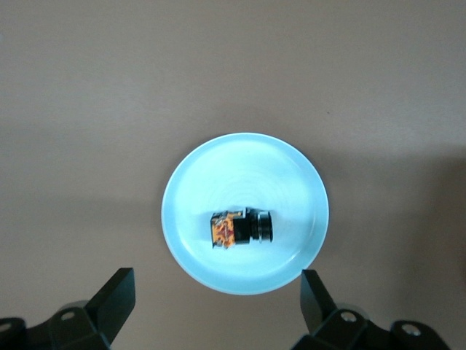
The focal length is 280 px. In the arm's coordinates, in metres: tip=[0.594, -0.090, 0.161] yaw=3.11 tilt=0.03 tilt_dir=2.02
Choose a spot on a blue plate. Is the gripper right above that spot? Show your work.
Blue plate: at (235, 171)
Where the gripper would land: (224, 221)
Offset right in the picture ≈ 0.013 m
Offset up in the picture ≈ 0.051 m
Picture right, in the arm's axes = (cos(yaw), sin(yaw)) = (cos(3.11), sin(3.11)) = (-1.000, 0.032)
Picture up, in the arm's axes = (-sin(yaw), cos(yaw)) = (-0.032, -1.000)
Move = offset right × picture right + offset up × picture up = 0.013 × (-1.000, 0.032) + 0.051 × (-0.032, -1.000) = (-0.015, -0.051) m
New position = tip + move = (0.594, -0.090) + (-0.015, -0.051) = (0.579, -0.141) m
Distance to move = √((-0.015)² + (-0.051)²) = 0.053 m
Lined up (within 0.02 m)? 0.053 ≥ 0.02, so no
